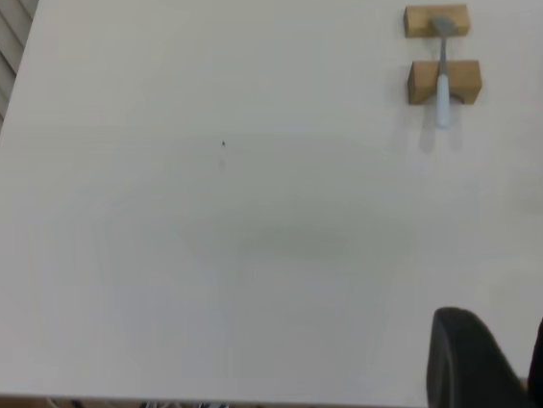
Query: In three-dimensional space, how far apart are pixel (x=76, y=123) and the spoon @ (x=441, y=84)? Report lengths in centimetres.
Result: 34.0cm
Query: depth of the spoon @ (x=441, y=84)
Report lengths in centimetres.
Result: 52.3cm
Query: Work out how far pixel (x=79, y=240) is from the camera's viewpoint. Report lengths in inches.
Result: 20.2in
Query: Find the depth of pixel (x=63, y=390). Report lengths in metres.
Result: 0.456m
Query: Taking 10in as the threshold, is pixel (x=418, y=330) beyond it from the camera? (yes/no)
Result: Yes
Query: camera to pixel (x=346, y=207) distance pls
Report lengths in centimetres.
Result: 51.5cm
